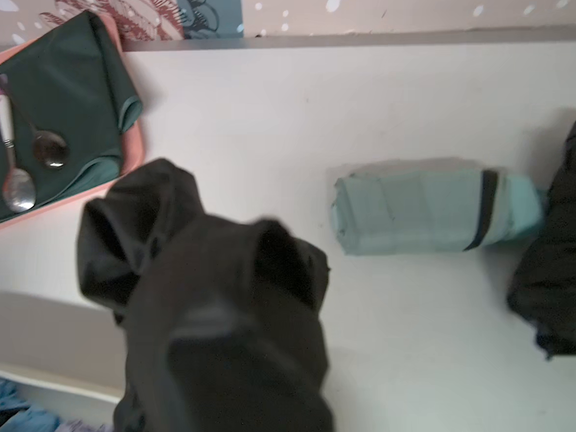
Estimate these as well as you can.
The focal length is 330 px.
<question>which is deeper the spot at pixel [505, 419] or the spot at pixel [98, 169]</question>
<answer>The spot at pixel [98, 169]</answer>
<question>Figure out whether the spot at pixel [118, 5] or the spot at pixel [362, 297] is nearer the camera.</question>
<answer>The spot at pixel [362, 297]</answer>
<question>in the picture how much farther away the spot at pixel [487, 73] is than the spot at pixel [390, 311]</question>
<answer>96 millimetres</answer>
<question>At what distance from the camera does the mint umbrella at [432, 211] appear?</question>
<answer>308 millimetres</answer>
<question>Estimate depth: the spot at pixel [460, 379].</question>
<answer>295 millimetres</answer>
<question>I need the actual distance from the spot at pixel [98, 169] to the mint umbrella at [432, 211], not the on-screen one.</question>
<answer>338 millimetres</answer>
<question>The spot at pixel [118, 5] to the spot at pixel [362, 297], how far?</question>
<answer>464 millimetres</answer>
